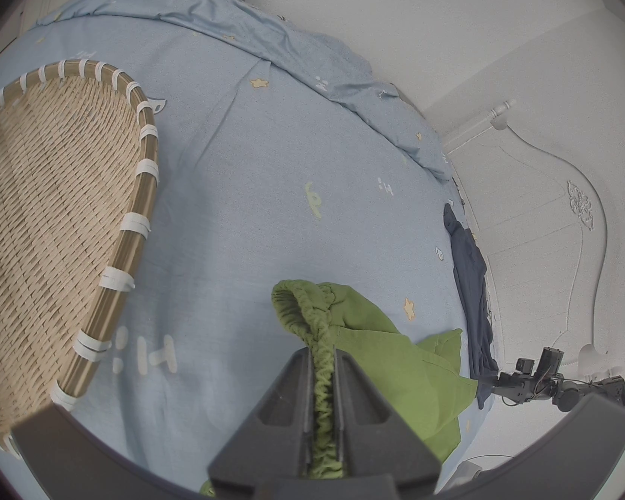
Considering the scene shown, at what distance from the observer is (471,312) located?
43.6 cm

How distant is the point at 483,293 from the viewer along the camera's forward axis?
23.50 inches

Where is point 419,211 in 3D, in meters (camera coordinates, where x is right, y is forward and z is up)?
(0.267, 0.439, 0.097)

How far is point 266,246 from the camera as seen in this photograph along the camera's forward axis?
0.19m

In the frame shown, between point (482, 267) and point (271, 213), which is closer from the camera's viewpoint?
point (271, 213)

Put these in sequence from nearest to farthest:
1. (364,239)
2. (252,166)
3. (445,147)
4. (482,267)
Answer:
1. (252,166)
2. (364,239)
3. (482,267)
4. (445,147)

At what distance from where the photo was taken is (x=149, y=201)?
0.08m

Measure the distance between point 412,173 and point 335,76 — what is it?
13.23 inches

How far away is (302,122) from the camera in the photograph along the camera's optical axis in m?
0.29

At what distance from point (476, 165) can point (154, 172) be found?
128.9 centimetres

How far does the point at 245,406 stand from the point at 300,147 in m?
0.31

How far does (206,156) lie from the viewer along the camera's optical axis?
178 mm

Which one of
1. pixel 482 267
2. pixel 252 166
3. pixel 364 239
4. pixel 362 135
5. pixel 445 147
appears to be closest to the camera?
pixel 252 166

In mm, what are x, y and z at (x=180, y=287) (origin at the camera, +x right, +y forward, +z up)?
(-102, 133, -28)

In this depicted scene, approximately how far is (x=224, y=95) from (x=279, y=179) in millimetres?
159

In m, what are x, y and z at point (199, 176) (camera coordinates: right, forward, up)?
(-0.111, 0.168, 0.071)

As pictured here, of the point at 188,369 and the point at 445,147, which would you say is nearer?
the point at 188,369

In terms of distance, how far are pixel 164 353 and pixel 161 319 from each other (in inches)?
0.99

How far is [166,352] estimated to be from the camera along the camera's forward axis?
111 millimetres

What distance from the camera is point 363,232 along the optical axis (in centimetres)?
27.8

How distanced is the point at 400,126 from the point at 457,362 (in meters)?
0.63

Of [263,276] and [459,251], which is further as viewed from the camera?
[459,251]

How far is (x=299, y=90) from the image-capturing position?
32.4cm
